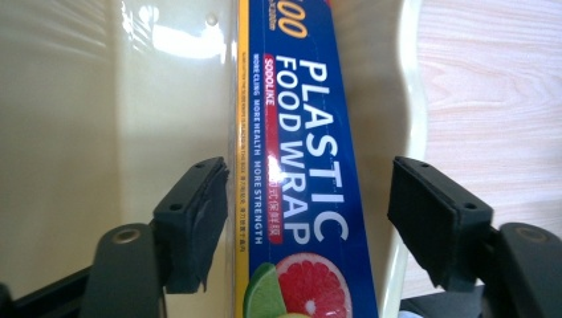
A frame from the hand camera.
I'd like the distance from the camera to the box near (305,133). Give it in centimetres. 10.6 cm
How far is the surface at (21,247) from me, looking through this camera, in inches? 4.7 in
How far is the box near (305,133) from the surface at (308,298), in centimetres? 5.5 cm
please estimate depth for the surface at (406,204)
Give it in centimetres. 8.8 cm
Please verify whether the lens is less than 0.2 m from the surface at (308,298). yes
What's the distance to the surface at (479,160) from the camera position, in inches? 12.5 in
